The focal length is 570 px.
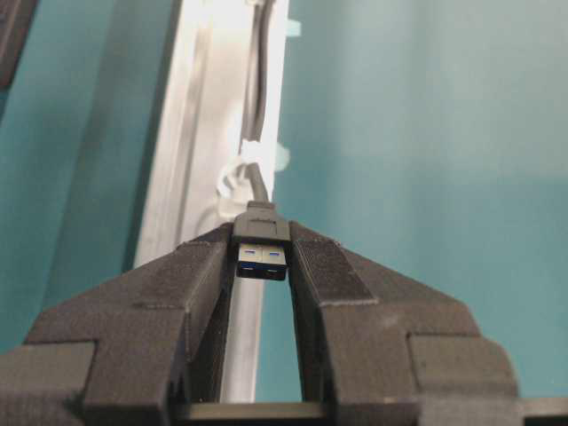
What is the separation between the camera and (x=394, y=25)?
363mm

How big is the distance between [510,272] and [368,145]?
0.340 feet

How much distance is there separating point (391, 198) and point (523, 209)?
0.077m

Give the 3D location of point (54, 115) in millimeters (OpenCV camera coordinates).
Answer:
(-119, -51, 308)

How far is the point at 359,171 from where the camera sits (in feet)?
1.038

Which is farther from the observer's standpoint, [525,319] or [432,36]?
[432,36]

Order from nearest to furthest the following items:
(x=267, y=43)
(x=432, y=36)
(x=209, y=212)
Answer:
(x=209, y=212), (x=267, y=43), (x=432, y=36)

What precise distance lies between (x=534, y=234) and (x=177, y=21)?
0.773 ft

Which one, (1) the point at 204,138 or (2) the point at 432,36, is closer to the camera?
(1) the point at 204,138

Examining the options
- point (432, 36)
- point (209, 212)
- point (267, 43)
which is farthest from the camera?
point (432, 36)

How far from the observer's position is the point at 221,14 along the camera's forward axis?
0.332m

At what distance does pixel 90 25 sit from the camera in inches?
13.21

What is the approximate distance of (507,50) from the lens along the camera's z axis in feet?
1.202

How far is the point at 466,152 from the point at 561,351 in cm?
12.0

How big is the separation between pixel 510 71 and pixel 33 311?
1.025ft

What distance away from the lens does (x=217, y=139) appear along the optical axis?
298 millimetres

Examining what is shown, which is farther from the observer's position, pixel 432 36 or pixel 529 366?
pixel 432 36

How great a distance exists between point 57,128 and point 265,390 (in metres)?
0.176

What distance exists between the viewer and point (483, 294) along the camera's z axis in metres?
0.296

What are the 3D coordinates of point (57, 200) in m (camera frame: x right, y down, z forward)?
(-0.110, -0.005, 0.289)

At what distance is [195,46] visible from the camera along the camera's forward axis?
321 millimetres

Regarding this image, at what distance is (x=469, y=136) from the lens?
33.6 centimetres

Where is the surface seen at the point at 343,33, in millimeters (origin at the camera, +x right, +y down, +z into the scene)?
(44, -111, 356)
